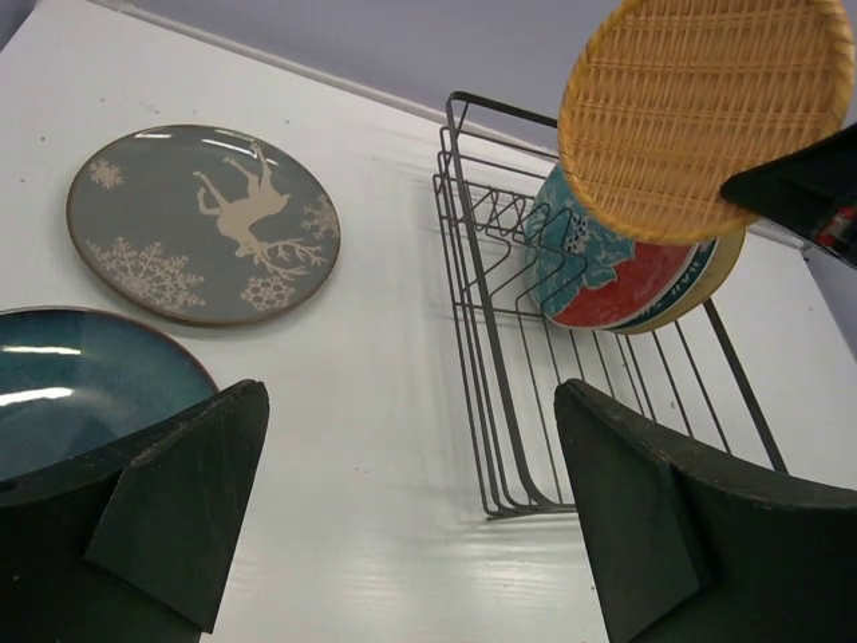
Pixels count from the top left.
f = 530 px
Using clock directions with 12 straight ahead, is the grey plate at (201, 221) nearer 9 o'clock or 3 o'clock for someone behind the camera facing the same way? 9 o'clock
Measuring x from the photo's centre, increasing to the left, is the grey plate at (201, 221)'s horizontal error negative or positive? positive
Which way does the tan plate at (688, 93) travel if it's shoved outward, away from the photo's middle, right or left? right
